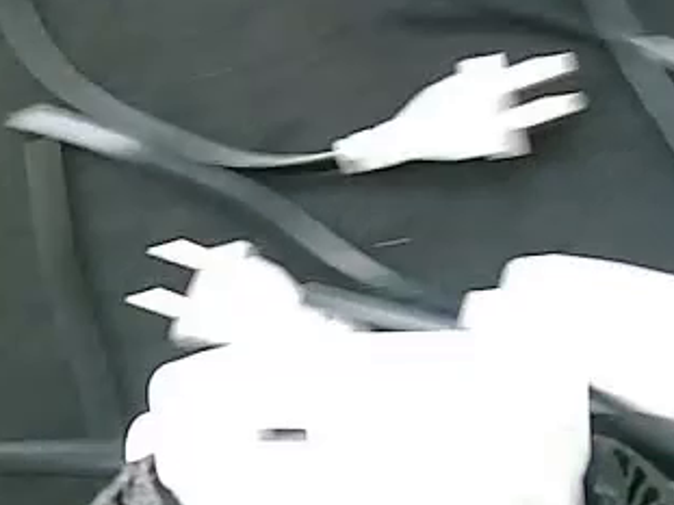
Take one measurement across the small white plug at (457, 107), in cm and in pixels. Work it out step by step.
True size: about 2.1 cm
Endpoints: (454, 74), (463, 160)
Size in the image = sqrt((463 - 454)^2 + (160 - 74)^2) = 86 px
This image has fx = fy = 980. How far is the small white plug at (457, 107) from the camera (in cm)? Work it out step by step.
Depth = focal length * true size / size in the image = 980 * 2.1 / 86 = 23.9 cm
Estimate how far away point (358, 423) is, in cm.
12.0
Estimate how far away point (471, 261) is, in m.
0.24
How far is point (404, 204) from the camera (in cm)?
24.8
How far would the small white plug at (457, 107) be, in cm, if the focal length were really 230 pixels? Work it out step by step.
Depth = focal length * true size / size in the image = 230 * 2.1 / 86 = 5.6 cm
